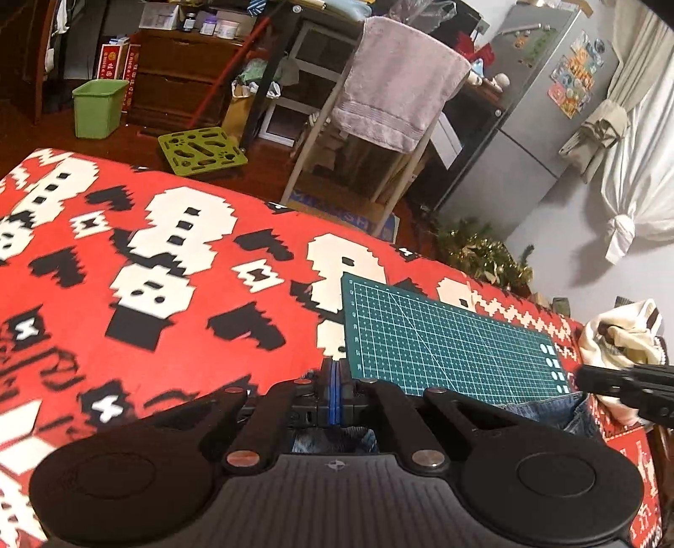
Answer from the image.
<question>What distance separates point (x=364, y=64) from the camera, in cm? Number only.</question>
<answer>68.1</answer>
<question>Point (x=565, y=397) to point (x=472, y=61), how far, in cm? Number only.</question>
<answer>141.3</answer>
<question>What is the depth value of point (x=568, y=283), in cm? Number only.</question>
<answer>123.7</answer>
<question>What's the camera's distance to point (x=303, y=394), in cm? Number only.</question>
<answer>10.9</answer>
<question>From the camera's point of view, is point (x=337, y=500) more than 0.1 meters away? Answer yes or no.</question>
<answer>no</answer>
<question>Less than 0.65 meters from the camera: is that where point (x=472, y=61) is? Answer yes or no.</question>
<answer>no</answer>
